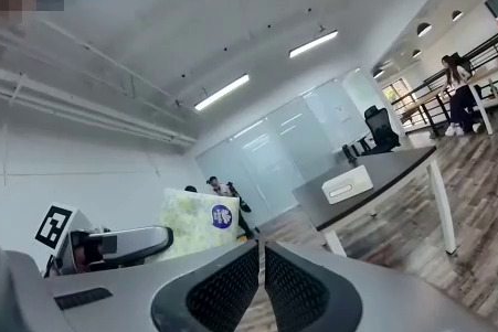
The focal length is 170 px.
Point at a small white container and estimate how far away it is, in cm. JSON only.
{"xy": [348, 188], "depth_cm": 79.3}
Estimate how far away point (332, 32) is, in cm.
286.2
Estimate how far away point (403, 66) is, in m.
4.506
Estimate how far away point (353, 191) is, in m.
0.779
